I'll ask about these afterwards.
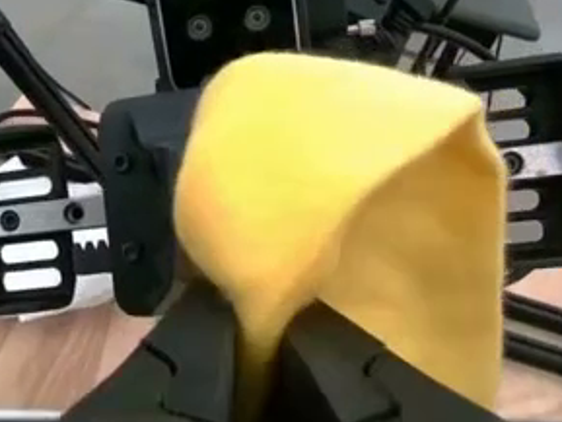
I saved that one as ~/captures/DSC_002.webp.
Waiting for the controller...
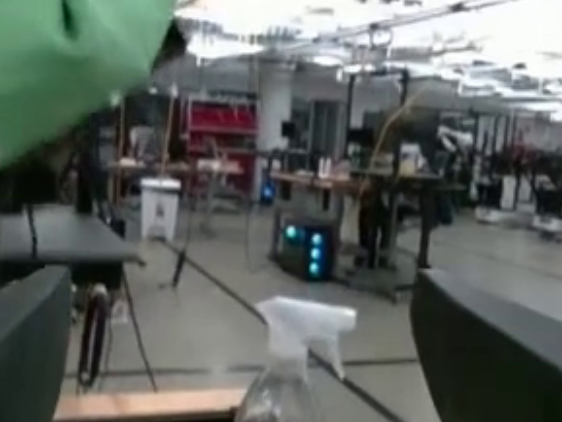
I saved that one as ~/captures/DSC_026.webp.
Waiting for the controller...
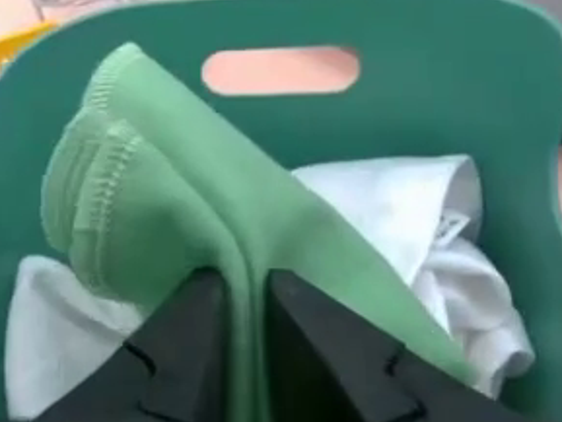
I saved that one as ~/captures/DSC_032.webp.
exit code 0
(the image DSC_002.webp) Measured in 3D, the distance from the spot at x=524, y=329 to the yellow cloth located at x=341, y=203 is 0.682 metres.
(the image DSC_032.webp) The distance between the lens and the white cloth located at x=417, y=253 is 0.190 metres.
